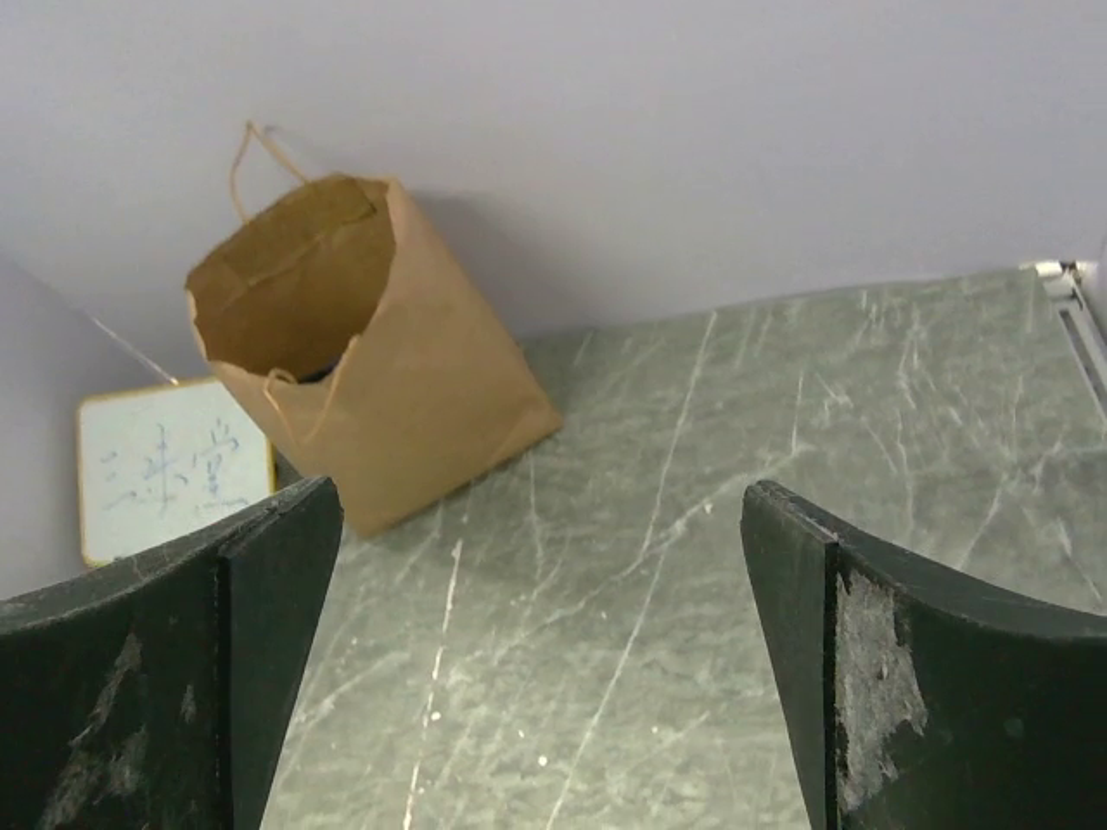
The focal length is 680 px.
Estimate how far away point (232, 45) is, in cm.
58.3
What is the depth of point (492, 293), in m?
0.811
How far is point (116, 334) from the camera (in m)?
0.949
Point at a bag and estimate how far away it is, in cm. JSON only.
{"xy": [336, 286], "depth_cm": 71.9}
